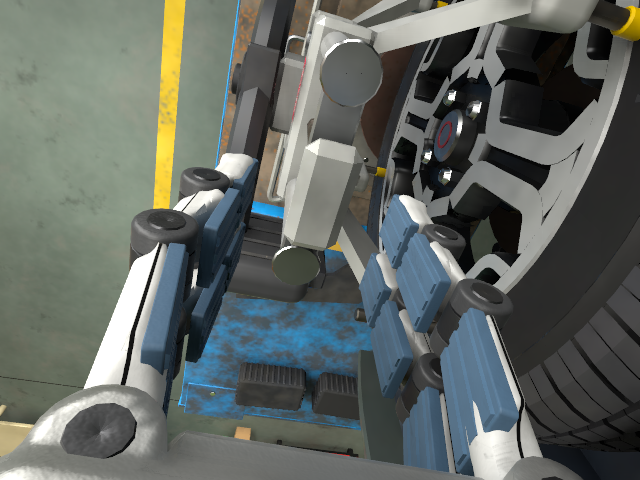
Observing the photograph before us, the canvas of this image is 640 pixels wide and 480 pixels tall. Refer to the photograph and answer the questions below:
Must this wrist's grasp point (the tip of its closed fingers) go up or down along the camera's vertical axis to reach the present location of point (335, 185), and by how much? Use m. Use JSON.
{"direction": "up", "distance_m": 0.031}

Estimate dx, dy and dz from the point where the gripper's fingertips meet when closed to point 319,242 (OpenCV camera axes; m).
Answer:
(0.003, -0.003, 0.065)

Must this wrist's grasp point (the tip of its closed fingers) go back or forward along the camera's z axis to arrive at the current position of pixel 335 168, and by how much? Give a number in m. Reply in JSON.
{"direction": "forward", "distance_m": 0.043}

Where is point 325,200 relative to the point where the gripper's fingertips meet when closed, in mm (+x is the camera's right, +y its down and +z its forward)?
(6, -24, 52)

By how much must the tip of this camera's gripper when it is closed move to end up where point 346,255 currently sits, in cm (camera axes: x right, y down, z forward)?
(2.7, 1.0, 20.4)

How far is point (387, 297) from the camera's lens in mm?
149

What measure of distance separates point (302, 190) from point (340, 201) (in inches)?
0.79

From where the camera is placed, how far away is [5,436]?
2498mm

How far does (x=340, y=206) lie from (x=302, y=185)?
22mm

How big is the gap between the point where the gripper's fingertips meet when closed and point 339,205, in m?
0.060

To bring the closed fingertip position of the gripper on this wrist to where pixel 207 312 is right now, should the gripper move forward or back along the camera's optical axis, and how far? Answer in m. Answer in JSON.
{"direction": "back", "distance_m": 0.035}

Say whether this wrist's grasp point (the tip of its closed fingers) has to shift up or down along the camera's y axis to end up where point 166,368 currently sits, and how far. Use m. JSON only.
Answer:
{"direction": "down", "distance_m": 0.017}

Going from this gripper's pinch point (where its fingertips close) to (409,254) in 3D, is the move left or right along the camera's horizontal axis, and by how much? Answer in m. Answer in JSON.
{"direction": "right", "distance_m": 0.032}

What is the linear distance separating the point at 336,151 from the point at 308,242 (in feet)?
0.170

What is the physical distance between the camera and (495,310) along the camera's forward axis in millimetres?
96

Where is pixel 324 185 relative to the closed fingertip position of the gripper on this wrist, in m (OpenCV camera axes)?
(0.005, -0.031, 0.048)

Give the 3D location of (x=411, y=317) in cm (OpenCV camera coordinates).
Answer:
(2.7, 2.3, 11.6)

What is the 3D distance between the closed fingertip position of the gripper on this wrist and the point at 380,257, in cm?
3.3

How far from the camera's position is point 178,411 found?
8.577 feet

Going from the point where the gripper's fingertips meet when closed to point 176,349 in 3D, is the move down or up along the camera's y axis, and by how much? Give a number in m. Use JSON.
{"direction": "down", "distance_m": 0.024}
